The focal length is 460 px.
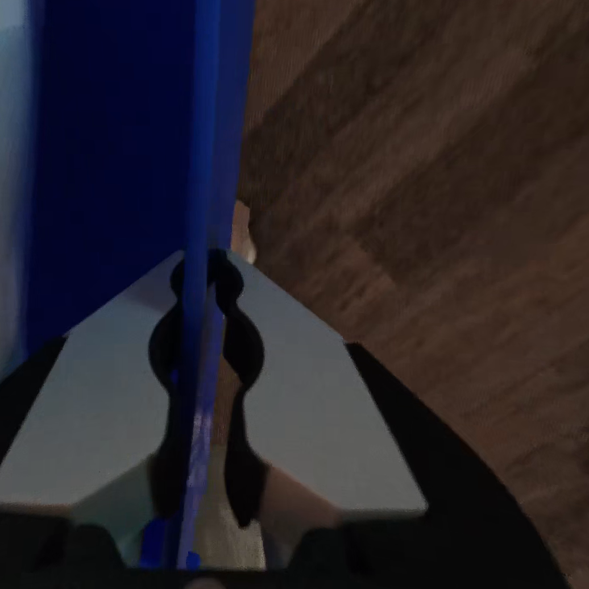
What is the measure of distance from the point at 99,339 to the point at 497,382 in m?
1.055

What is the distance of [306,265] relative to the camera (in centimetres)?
105.3

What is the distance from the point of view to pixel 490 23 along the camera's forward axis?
0.893 m

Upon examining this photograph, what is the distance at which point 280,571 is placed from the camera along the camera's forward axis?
54mm

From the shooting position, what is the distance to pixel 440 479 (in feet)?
0.240

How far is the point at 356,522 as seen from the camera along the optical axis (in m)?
0.065

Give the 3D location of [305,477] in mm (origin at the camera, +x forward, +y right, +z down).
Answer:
(69, 1, 27)

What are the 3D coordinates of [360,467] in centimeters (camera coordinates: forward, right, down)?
(7.3, 0.9, 2.6)

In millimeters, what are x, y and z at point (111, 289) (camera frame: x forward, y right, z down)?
(212, -92, -3)

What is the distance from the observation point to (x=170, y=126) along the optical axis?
20.2cm

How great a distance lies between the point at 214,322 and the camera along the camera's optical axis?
0.477ft

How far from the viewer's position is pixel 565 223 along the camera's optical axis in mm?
948

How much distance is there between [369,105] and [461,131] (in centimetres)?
17.9

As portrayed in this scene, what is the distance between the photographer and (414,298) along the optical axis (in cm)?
102.6
